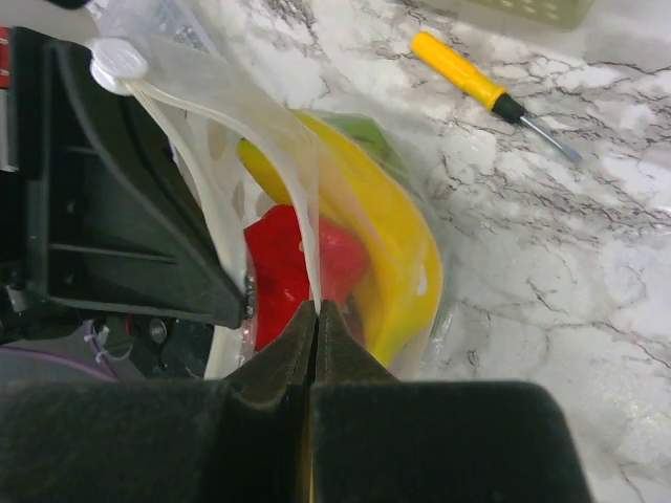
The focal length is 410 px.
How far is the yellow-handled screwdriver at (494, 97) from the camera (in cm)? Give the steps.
Actual size ≈ 14.7 cm
Edge pixels: (414, 37), (579, 161)
Size in pixels = √((579 - 414)² + (161 - 37)²) = 206 px
Distance from the camera = focal length · actual size / size in pixels = 410 · 14.7 / 206 = 29.3 cm
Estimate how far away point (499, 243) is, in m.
0.302
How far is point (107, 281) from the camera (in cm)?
17.5
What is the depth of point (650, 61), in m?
0.250
